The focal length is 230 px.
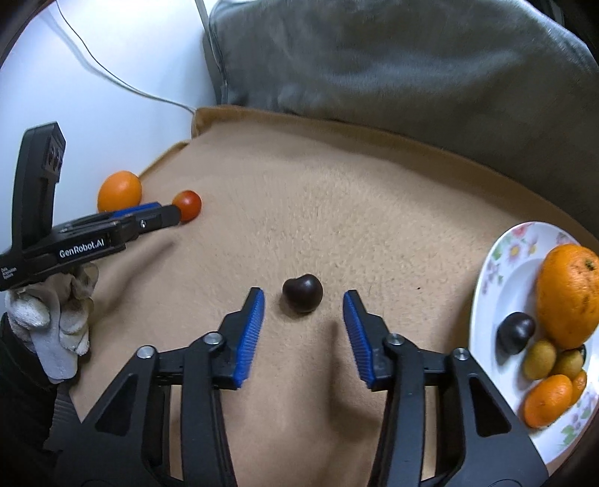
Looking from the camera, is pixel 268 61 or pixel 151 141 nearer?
pixel 268 61

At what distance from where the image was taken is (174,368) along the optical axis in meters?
0.063

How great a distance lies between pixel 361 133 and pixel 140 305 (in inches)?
10.90

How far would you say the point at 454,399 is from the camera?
0.047m

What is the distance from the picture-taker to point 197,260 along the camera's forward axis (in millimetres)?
183

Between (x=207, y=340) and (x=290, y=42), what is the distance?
0.926 feet

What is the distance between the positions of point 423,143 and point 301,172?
12.6 centimetres

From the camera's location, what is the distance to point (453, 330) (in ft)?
0.369

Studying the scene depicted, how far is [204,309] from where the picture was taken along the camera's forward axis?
15.4 cm

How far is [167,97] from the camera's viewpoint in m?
0.264

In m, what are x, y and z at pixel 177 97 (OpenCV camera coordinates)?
(-0.196, -0.220, 0.277)

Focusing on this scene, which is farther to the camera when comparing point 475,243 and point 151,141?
point 151,141

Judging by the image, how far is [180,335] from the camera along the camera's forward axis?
0.467 feet

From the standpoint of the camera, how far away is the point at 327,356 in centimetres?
12.2

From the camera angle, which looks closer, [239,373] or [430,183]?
[239,373]

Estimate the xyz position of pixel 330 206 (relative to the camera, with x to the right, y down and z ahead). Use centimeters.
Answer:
(2.4, -2.5, 18.9)

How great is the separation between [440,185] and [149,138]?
1.269ft

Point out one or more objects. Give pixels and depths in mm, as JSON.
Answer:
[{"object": "dark cherry-like fruit", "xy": [302, 293], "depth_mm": 133}, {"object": "floral plate", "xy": [498, 270], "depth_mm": 104}, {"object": "tomato", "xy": [187, 205], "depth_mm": 205}, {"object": "tan blanket", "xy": [337, 206], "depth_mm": 188}]
